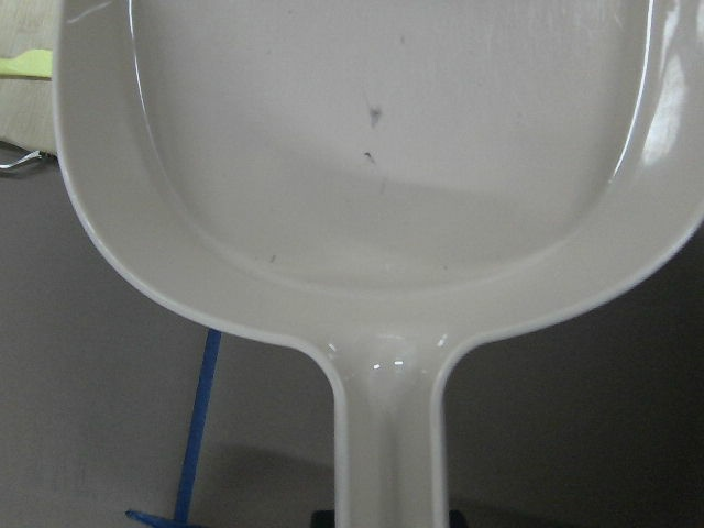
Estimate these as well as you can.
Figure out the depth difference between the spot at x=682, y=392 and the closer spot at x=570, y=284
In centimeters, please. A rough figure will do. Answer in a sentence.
Taking the spot at x=570, y=284 as the reference, the spot at x=682, y=392 is farther away by 19 cm.
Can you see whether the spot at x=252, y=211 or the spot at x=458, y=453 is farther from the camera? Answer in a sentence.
Between the spot at x=252, y=211 and the spot at x=458, y=453, the more distant from the lens is the spot at x=458, y=453.
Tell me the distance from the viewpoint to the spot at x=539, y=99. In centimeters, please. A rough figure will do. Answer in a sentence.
From the lens, the spot at x=539, y=99 is about 19 cm away.
